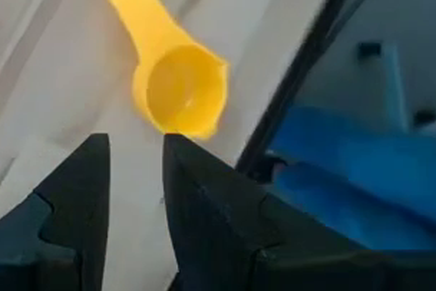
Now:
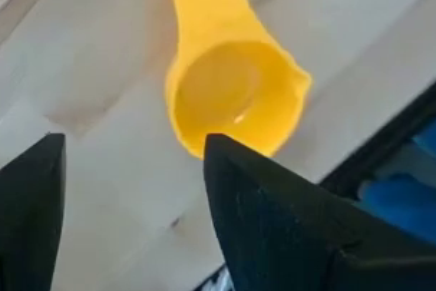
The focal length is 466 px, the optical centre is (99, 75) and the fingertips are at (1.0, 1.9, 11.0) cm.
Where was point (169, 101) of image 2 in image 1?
[141, 101]
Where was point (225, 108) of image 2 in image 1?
[179, 96]
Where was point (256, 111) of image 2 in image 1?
[197, 93]
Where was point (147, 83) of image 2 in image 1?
[120, 95]
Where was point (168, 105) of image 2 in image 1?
[140, 106]
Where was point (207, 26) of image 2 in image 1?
[155, 41]
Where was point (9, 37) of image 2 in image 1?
[15, 87]
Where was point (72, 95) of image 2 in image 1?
[69, 118]
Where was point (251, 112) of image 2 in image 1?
[195, 95]
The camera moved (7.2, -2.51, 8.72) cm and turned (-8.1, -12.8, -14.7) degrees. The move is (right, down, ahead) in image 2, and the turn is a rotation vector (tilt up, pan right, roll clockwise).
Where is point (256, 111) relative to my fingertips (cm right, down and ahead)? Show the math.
In image 1: (197, 93)
Lens distortion: small
Without the rotation = (197, 93) rotated by (8.1, 12.8, 14.7) degrees = (312, 67)
Parallax in x = 312 - 256 = 56 px
Pixels from centre = 312 - 99 = 213 px
Depth = (focal length × move right - pixels from centre × move ahead) / parallax = (466 × 7.2 - 213 × 8.72) / 56 = (3355.2 - 1857.36) / 56 = 1497.84 / 56 = 26.7 cm
Right of the camera = (x - centre x) × depth / focal length = (256 - 99) × 26.7 / 466 = 9.0 cm
Down from the camera = (y - centre y) × depth / focal length = (111 - 75) × 26.7 / 466 = 2.1 cm
Offset = (right, down, depth) - fingertips = (9.0, 2.1, 26.7) - (1.0, 1.9, 11.0) = (8.0, 0.2, 15.7) cm
Between the fingers? no
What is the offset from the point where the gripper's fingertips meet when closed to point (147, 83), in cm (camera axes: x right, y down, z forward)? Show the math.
In image 1: (120, 95)
Lens distortion: small
Without the rotation = (120, 95) rotated by (8.1, 12.8, 14.7) degrees = (229, 48)
Parallax in x = 229 - 147 = 82 px
Pixels from centre = 229 - 99 = 130 px
Depth = (focal length × move right - pixels from centre × move ahead) / parallax = (466 × 7.2 - 130 × 8.72) / 82 = (3355.2 - 1133.6) / 82 = 2221.6 / 82 = 27.1 cm
Right of the camera = (x - centre x) × depth / focal length = (147 - 99) × 27.1 / 466 = 2.8 cm
Down from the camera = (y - centre y) × depth / focal length = (83 - 75) × 27.1 / 466 = 0.5 cm
Offset = (right, down, depth) - fingertips = (2.8, 0.5, 27.1) - (1.0, 1.9, 11.0) = (1.8, -1.4, 16.1) cm
Between the fingers? no
